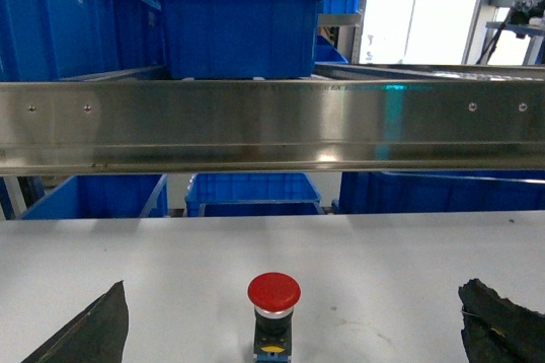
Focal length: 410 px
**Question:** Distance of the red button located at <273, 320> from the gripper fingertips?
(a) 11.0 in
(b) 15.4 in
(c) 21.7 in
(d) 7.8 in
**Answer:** d

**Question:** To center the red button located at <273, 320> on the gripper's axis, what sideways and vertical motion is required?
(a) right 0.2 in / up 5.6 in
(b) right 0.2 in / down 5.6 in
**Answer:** b

